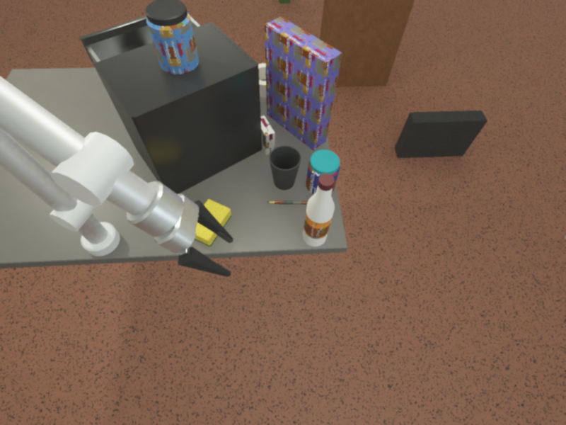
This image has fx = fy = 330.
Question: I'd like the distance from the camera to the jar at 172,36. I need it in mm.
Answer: 656

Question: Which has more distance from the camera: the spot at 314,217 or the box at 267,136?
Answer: box at 267,136

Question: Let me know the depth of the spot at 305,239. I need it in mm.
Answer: 820

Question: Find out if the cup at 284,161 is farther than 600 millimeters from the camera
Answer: yes

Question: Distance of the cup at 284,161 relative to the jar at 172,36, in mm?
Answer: 395

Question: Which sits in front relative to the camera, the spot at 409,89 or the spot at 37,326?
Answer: spot at 37,326

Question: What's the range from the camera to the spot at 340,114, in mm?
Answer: 2439

